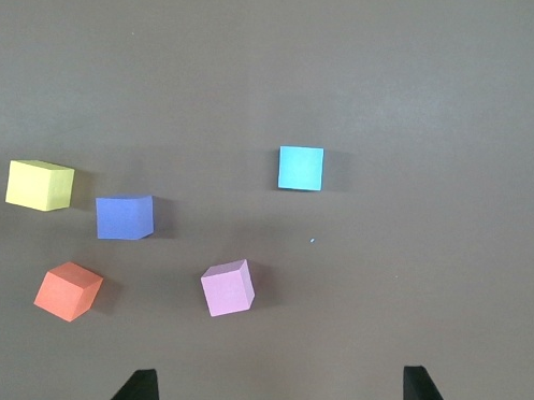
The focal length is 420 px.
The true width of the orange block is 0.081m.
Seen from the camera, the orange block lies at a depth of 0.619m.
